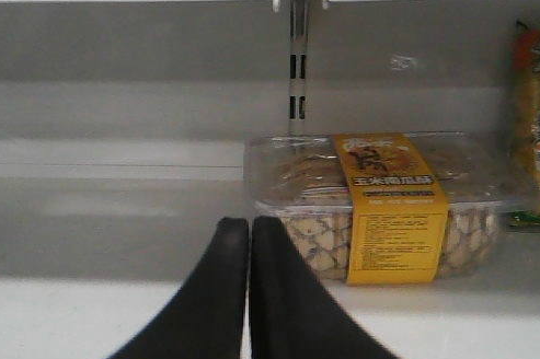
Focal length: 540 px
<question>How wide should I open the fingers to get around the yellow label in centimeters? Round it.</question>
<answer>around 7 cm</answer>
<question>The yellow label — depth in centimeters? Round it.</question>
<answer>around 42 cm</answer>
